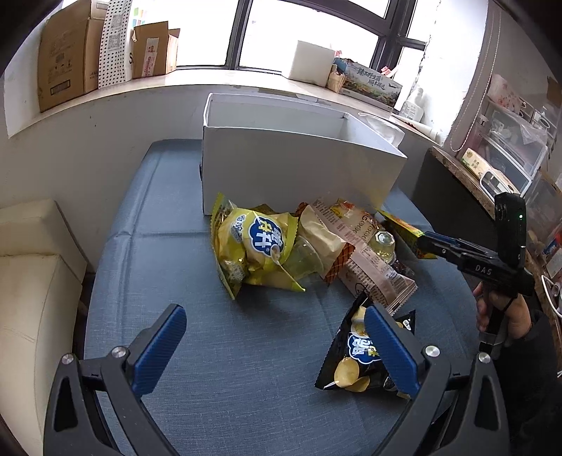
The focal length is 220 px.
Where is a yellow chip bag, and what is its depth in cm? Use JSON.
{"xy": [252, 242], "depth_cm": 17.5}
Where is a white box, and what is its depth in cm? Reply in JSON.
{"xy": [278, 152], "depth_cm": 22.6}
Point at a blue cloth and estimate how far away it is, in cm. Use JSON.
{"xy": [235, 390], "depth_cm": 14.7}
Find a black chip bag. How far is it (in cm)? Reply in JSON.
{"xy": [352, 366], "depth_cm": 15.8}
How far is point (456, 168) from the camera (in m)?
0.481
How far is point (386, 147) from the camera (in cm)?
30.6
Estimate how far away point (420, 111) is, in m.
0.608
